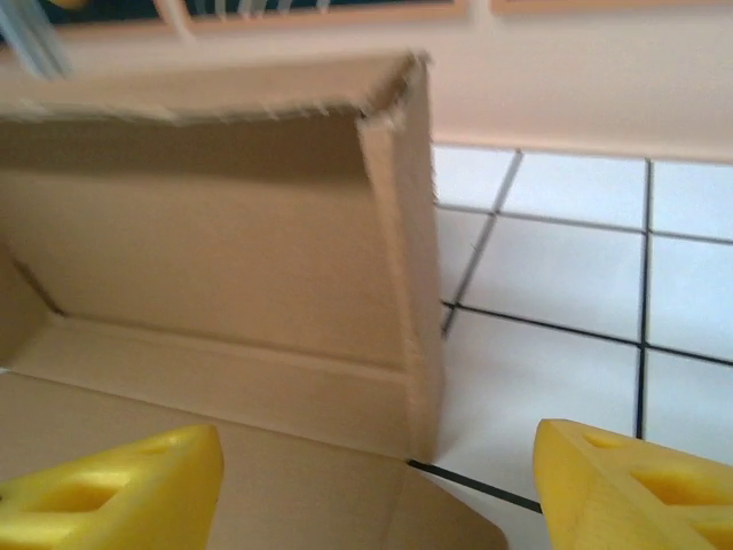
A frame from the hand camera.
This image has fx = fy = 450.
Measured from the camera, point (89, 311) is 12 inches away.
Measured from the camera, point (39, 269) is 11 inches away.
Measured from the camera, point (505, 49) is 15 inches away.
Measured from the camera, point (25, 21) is 23 inches away.
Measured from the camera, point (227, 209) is 8 inches away.
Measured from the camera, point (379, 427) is 9 inches away.
